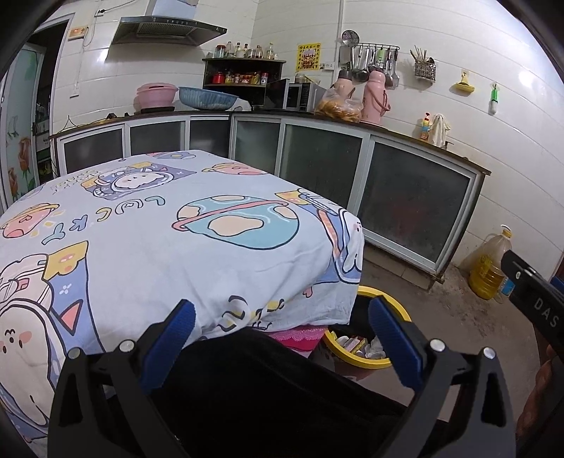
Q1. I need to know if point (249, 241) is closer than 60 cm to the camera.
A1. Yes

